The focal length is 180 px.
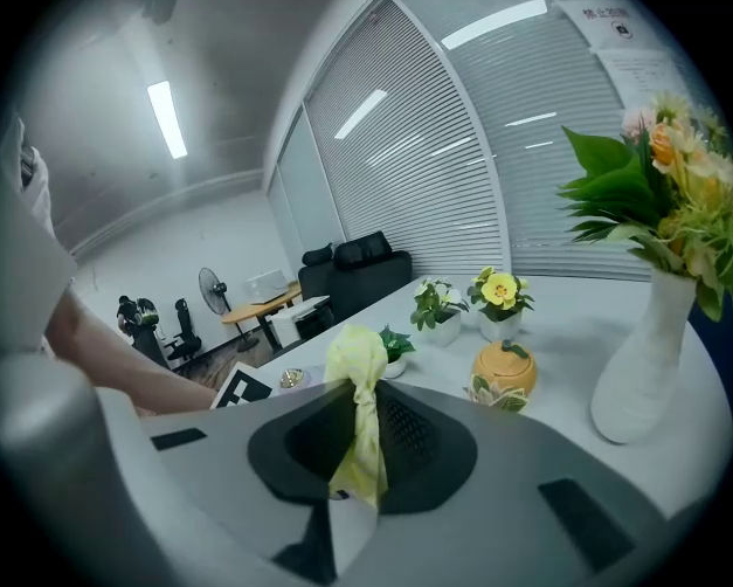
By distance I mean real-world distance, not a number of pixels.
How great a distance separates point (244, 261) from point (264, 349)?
164.1 centimetres

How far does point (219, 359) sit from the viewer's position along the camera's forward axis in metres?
2.24

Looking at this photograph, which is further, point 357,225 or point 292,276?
point 292,276

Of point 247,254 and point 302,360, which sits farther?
point 247,254

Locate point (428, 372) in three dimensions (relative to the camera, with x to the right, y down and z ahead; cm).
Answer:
(12.0, 15.3, 31.6)

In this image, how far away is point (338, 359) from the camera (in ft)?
0.34

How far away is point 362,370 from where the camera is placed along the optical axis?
102mm

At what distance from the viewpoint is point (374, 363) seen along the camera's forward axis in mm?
105

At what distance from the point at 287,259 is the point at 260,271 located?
0.57 metres

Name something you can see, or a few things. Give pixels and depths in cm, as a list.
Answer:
- yellow cloth [361, 406]: 9.7 cm

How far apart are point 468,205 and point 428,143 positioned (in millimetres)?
335

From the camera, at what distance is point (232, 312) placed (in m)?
1.67

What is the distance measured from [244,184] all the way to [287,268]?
185.7 centimetres

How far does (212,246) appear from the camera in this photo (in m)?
2.41

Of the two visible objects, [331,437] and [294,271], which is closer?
[331,437]

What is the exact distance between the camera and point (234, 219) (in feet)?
8.52

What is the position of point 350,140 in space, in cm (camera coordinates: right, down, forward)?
(-10.4, -99.3, 93.2)

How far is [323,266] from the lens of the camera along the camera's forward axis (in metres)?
1.50
